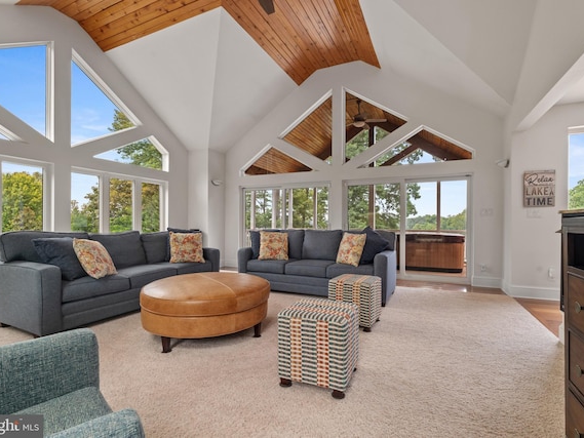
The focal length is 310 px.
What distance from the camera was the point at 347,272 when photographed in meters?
4.09

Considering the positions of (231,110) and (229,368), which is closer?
(229,368)

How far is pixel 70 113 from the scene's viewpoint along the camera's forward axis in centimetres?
499

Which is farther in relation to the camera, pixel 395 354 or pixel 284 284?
pixel 284 284

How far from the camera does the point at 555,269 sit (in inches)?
170

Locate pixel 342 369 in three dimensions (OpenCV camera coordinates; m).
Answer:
(0.31, 0.94, 1.91)

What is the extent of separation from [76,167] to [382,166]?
5.28 metres

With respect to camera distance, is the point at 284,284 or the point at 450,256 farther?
the point at 450,256

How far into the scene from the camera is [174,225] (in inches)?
272

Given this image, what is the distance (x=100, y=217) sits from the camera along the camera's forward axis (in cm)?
565

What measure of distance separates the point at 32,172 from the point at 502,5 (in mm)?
6326

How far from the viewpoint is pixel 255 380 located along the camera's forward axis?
2141 mm

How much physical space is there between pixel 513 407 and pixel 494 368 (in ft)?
1.65

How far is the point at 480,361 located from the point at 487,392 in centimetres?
48

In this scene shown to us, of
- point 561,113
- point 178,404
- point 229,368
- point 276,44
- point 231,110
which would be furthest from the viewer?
point 231,110

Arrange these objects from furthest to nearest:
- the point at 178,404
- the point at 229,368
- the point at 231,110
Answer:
the point at 231,110
the point at 229,368
the point at 178,404

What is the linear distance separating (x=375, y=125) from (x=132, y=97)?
463cm

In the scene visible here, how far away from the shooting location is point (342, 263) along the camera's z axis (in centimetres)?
429

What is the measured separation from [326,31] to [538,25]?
296cm

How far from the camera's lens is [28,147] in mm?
4503

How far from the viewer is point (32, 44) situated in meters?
4.57

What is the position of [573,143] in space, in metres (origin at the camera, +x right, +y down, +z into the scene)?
(4.03, -1.09, 4.32)

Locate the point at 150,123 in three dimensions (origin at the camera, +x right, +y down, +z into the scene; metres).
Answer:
(-2.82, -1.91, 6.28)
